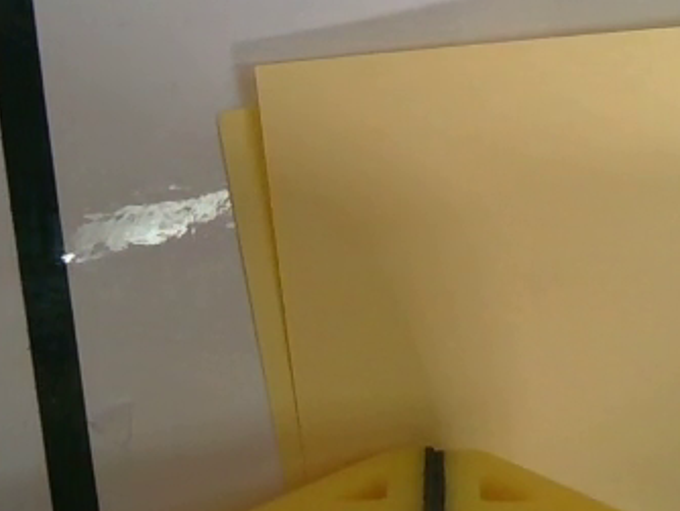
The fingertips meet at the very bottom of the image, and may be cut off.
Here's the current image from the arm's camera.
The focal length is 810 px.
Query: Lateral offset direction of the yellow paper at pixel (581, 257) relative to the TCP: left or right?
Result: Right
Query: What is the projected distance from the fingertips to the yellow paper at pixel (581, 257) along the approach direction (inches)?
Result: 0.8 inches
